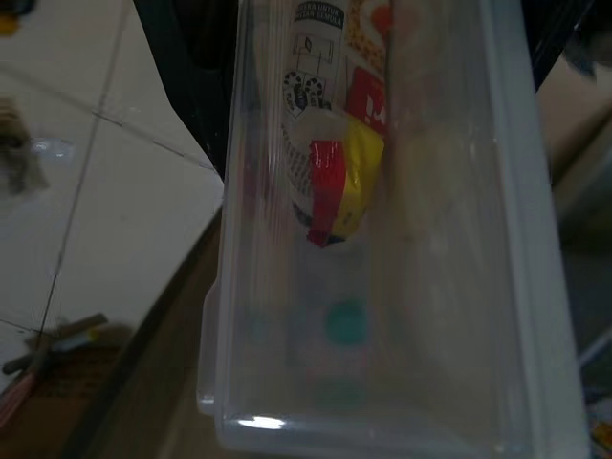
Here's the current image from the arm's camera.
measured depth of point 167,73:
2.7 inches
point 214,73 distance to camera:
2.6 inches
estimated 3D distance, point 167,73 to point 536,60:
2.7 inches
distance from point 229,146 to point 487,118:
1.8 inches
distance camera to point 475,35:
2.7 inches
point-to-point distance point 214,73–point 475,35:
1.9 inches
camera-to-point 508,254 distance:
2.4 inches
